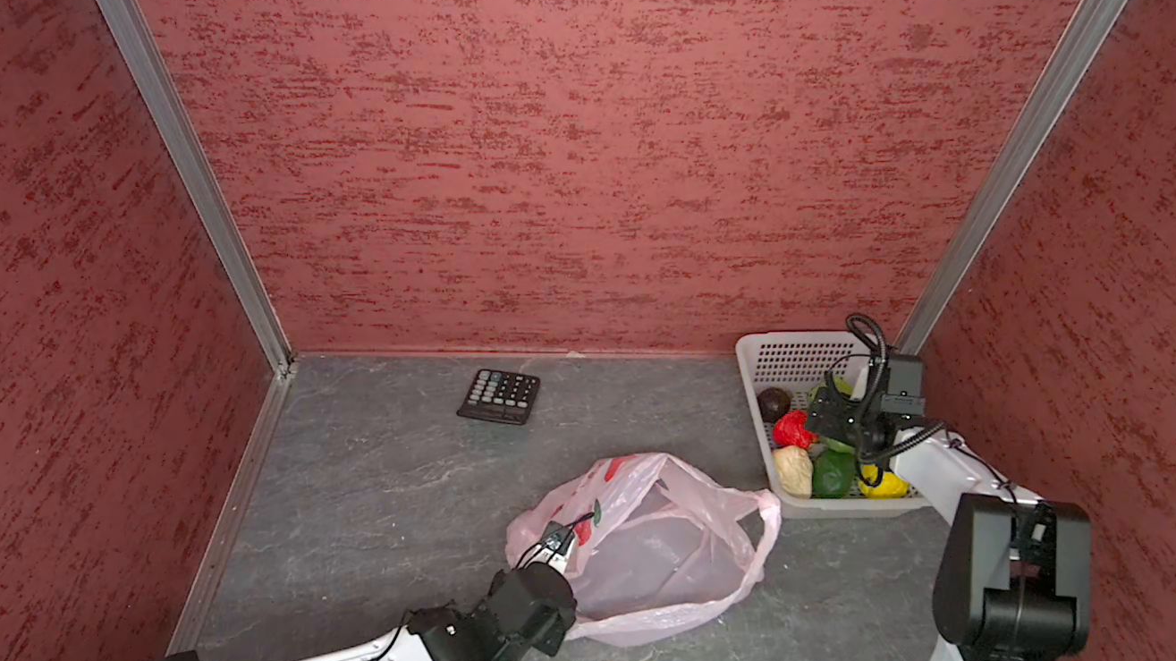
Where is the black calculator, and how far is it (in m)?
(503, 395), 1.153 m
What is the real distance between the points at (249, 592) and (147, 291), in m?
0.441
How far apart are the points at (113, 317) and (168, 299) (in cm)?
12.2
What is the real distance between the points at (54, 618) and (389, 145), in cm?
72.7
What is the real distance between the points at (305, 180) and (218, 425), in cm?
42.0
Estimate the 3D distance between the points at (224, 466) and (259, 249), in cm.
37.2
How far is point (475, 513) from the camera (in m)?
1.019
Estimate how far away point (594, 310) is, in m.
1.184
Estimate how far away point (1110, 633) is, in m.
0.799
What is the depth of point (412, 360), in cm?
123.5
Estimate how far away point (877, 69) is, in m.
0.865
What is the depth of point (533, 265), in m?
1.108
